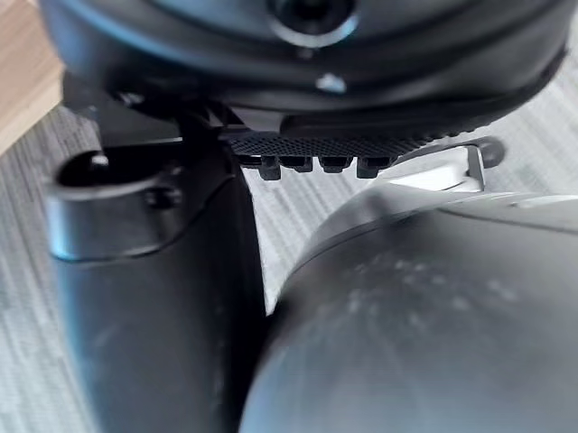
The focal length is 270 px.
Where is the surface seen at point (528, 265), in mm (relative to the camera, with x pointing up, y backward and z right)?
(-8, -47, 40)

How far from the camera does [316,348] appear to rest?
0.204 feet

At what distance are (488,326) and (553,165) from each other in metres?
0.62

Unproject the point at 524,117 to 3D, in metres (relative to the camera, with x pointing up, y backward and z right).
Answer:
(0.190, -0.495, 0.418)

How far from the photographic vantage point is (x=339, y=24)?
43 millimetres

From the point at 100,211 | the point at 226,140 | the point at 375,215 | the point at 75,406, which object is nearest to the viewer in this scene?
the point at 100,211

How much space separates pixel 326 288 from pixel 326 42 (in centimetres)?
6.6

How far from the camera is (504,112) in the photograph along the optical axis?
0.07 m

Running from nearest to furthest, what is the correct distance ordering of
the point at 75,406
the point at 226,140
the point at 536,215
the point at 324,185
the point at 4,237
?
1. the point at 226,140
2. the point at 536,215
3. the point at 324,185
4. the point at 75,406
5. the point at 4,237

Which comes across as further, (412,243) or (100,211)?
(412,243)

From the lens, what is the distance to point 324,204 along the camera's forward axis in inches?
23.16

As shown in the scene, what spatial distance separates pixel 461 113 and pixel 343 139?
2.7 centimetres

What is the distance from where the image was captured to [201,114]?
0.06 meters

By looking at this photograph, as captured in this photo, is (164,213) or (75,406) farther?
(75,406)

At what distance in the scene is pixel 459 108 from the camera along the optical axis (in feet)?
0.20

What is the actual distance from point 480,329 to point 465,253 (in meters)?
0.04

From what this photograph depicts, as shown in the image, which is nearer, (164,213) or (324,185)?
(164,213)

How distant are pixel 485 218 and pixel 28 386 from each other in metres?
1.18

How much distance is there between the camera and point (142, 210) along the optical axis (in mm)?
44

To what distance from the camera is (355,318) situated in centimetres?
6.4

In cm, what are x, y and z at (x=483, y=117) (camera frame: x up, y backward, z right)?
(2.5, -6.6, 4.6)

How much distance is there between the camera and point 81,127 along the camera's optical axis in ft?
2.55

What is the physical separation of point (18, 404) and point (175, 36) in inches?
48.38
